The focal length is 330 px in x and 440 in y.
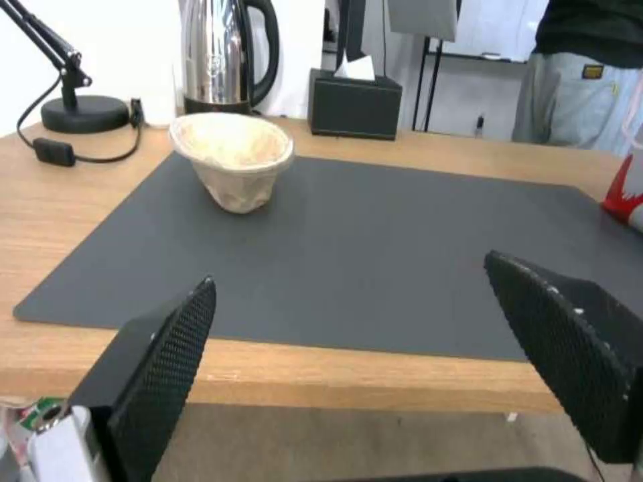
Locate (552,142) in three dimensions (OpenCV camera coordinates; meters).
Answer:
(0.808, -0.264, 1.113)

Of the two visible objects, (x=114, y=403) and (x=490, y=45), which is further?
(x=490, y=45)

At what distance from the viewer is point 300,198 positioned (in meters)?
0.470

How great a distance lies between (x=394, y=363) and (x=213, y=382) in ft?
0.454

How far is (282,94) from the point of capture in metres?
0.802

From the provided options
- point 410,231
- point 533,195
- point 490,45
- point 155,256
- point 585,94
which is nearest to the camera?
point 155,256

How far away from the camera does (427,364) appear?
0.854 feet

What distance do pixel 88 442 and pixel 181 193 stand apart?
16.59 inches

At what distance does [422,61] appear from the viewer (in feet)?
7.722

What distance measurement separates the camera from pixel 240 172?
1.141 ft

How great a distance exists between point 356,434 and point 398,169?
793 millimetres

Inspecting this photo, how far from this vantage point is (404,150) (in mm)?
699

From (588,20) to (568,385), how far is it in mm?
1297

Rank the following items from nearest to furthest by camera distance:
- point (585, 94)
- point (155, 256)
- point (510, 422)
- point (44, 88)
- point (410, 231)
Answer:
point (155, 256) → point (410, 231) → point (44, 88) → point (585, 94) → point (510, 422)

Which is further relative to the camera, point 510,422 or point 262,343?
point 510,422

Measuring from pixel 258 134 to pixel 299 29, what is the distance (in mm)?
366

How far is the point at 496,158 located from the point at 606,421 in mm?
755

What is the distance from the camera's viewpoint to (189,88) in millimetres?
667

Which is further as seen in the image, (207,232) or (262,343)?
(207,232)

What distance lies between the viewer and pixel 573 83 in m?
1.023

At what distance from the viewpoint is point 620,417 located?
67mm

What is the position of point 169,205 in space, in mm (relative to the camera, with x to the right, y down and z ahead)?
(-193, -38, 418)

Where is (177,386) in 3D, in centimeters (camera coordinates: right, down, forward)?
(-3.9, 2.9, 8.9)
